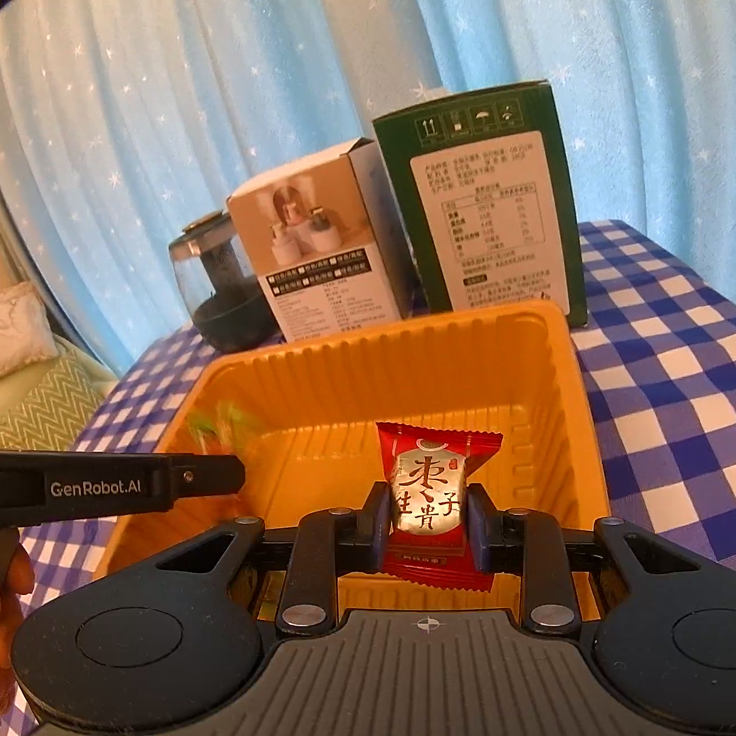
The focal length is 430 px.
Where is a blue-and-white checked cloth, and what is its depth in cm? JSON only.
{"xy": [728, 450], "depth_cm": 21.1}
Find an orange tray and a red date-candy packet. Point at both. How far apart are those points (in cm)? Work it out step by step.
Orange tray: at (499, 369), depth ≈ 27.5 cm
Red date-candy packet: at (429, 466), depth ≈ 14.1 cm
Difference in the image plane ≈ 6.1 cm
Depth difference = 27.5 - 14.1 = 13.4 cm
Distance = √(difference in the image plane² + depth difference²) = √(6.1² + 13.4²) = 14.7 cm
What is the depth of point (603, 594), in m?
0.074
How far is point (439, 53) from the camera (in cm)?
47.8
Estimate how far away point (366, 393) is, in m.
0.299
